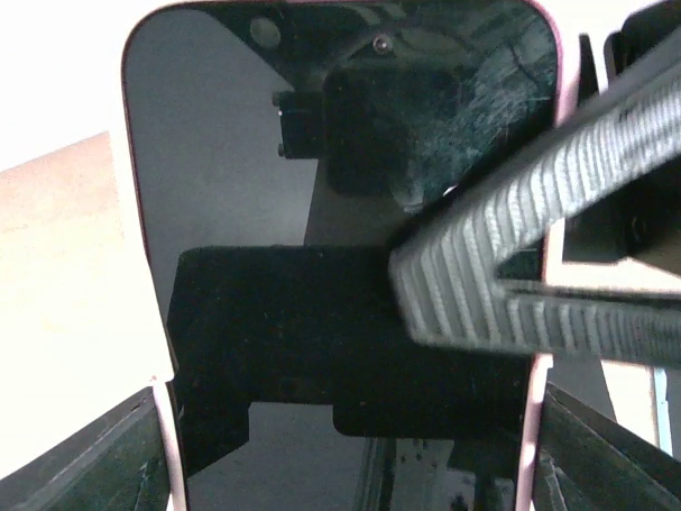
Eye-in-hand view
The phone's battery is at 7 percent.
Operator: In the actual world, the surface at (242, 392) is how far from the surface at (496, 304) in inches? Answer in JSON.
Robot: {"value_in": 2}
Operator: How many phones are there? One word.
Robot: One
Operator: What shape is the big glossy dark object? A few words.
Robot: rectangle with rounded corners
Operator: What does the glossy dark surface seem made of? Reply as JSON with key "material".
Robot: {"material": "glass"}
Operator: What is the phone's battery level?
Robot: The phone's battery is at 7 percent.
